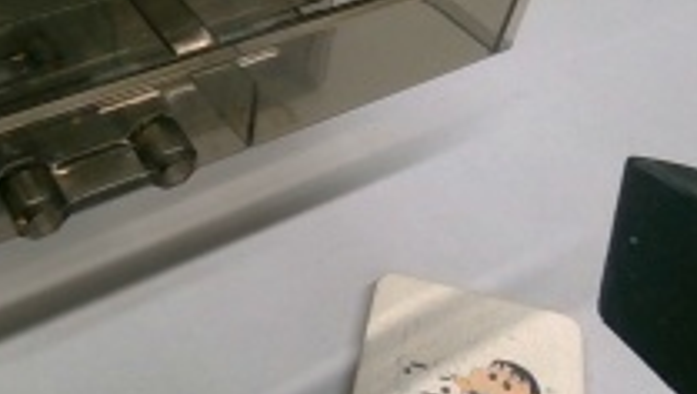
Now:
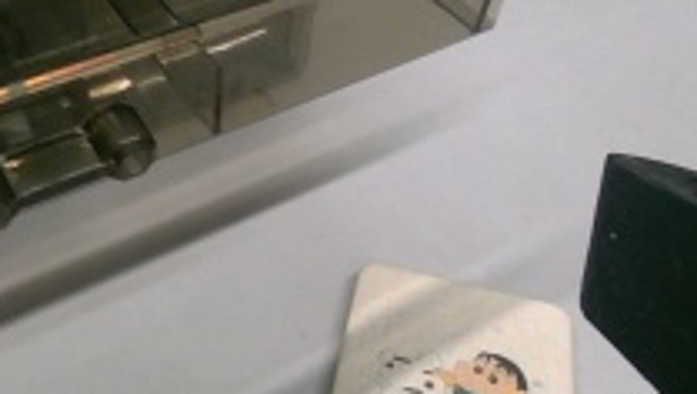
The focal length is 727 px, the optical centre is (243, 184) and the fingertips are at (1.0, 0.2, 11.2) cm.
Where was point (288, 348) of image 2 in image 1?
[309, 353]
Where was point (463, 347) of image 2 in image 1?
[478, 355]
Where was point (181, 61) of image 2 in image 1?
[213, 75]
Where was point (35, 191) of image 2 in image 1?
[83, 198]
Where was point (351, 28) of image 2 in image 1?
[376, 47]
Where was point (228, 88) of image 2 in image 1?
[260, 103]
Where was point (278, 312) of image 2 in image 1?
[299, 318]
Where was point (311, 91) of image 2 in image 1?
[337, 106]
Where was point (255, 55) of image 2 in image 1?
[281, 70]
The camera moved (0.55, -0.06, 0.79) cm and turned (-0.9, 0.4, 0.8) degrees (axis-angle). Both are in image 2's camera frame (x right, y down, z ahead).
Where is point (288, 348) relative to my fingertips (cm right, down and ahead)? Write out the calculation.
Match in image 1: (309, 353)
Lens distortion: small
Without the rotation = (309, 353) rotated by (0.9, -0.4, -0.8) degrees = (306, 340)
Parallax in x = 306 − 288 = 18 px
Pixels from centre = 306 − 243 = 63 px
Depth = (focal length × move right − pixels from centre × move ahead) / parallax = (727 × 0.55 − 63 × 0.79) / 18 = (399.85 − 49.77) / 18 = 350.08 / 18 = 19.4 cm
Right of the camera = (x − centre x) × depth / focal length = (288 − 243) × 19.4 / 727 = 1.2 cm
Down from the camera = (y − centre y) × depth / focal length = (348 − 184) × 19.4 / 727 = 4.4 cm
From the fingertips = (right, down, depth) − fingertips = (1.2, 4.4, 19.4) − (1.0, 0.2, 11.2) = (0.2, 4.2, 8.2) cm
Between the fingers? no
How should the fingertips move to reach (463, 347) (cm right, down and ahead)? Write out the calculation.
Match in image 1: (478, 355)
Lens distortion: small
Without the rotation = (478, 355) rotated by (0.9, -0.4, -0.8) degrees = (474, 339)
Parallax in x = 474 − 463 = 11 px
Pixels from centre = 474 − 243 = 231 px
Depth = (focal length × move right − pixels from centre × move ahead) / parallax = (727 × 0.55 − 231 × 0.79) / 11 = (399.85 − 182.49) / 11 = 217.36 / 11 = 19.8 cm
Right of the camera = (x − centre x) × depth / focal length = (463 − 243) × 19.8 / 727 = 6.0 cm
Down from the camera = (y − centre y) × depth / focal length = (347 − 184) × 19.8 / 727 = 4.4 cm
From the fingertips = (right, down, depth) − fingertips = (6.0, 4.4, 19.8) − (1.0, 0.2, 11.2) = (5.0, 4.2, 8.6) cm
Between the fingers? no
